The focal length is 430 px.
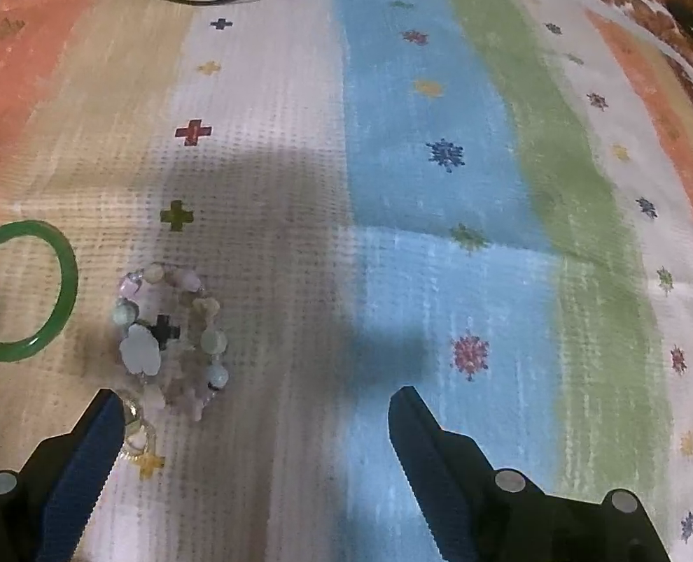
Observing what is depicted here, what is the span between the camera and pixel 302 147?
0.220 m

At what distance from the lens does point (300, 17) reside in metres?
0.272

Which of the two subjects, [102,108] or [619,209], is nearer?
[102,108]

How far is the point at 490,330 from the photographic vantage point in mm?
201

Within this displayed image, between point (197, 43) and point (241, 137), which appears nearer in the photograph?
point (241, 137)

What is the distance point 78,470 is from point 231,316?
109 mm

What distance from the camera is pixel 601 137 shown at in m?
0.298

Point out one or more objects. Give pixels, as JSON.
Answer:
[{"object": "bangle", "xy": [14, 289]}, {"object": "beaded bracelet", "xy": [172, 341]}]

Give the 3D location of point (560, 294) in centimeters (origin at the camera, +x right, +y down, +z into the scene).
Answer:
(12.1, 0.7, 22.0)

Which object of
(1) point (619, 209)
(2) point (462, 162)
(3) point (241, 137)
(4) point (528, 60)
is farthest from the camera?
(4) point (528, 60)

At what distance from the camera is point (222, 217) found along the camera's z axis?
0.194 m

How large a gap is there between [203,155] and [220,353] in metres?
0.104

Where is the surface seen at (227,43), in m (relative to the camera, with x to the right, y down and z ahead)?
(-0.072, -0.159, 0.248)

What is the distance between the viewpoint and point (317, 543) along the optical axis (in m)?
0.150

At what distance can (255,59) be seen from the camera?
0.802 feet

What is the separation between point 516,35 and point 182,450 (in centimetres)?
41.2

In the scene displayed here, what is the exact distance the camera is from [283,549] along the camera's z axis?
146 mm

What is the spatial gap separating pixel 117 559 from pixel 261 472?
7.3cm
